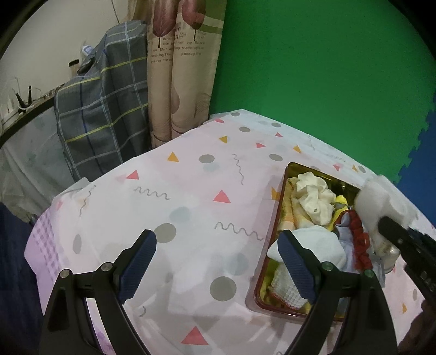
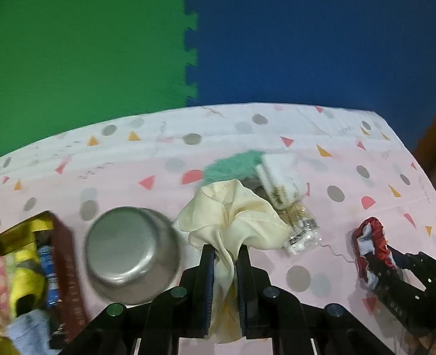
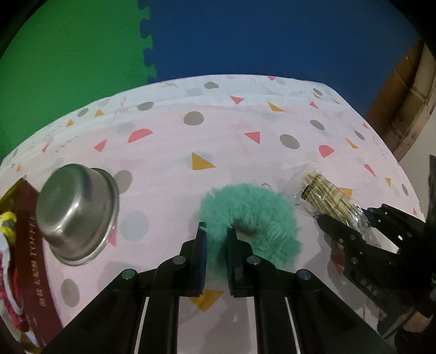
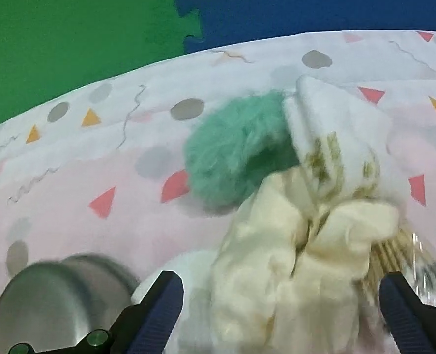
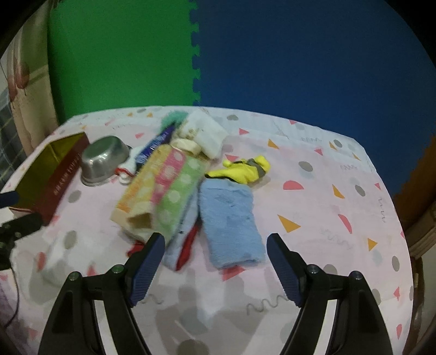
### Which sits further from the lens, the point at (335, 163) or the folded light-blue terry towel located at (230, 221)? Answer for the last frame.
The point at (335, 163)

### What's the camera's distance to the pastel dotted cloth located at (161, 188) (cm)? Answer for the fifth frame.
17.2 centimeters

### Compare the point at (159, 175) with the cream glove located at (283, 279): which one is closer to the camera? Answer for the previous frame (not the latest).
The cream glove located at (283, 279)

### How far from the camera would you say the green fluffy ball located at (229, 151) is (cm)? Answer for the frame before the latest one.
15.3 centimeters

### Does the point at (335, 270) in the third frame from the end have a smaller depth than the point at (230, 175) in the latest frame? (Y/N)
Y

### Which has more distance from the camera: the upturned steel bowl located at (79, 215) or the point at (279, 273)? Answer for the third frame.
The upturned steel bowl located at (79, 215)

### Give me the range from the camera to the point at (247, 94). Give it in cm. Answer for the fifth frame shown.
41.3 centimeters

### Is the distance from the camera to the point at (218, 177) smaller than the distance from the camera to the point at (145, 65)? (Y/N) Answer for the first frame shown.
Y

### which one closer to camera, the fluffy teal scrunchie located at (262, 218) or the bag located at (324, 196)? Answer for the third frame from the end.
The fluffy teal scrunchie

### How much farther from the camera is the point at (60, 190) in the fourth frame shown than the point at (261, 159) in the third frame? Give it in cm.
3.9 centimeters

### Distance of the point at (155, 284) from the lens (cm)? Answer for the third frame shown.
5.9 centimeters

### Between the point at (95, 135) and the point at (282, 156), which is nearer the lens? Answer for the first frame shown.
The point at (282, 156)

